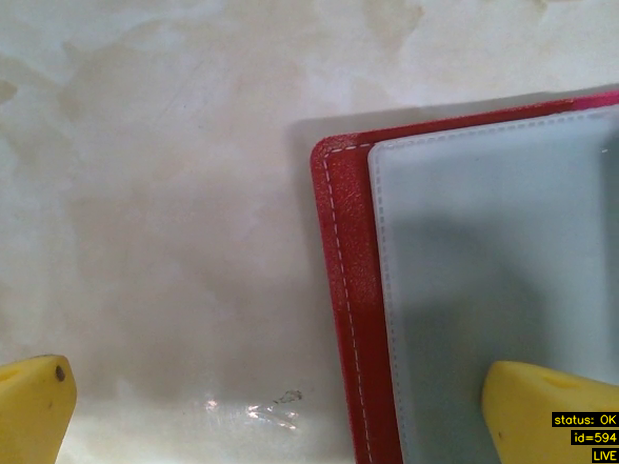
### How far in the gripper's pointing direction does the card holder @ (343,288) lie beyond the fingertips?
Still 14 millimetres.

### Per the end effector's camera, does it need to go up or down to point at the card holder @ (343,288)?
That's a move up.

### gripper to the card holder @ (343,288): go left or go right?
Easy: right.

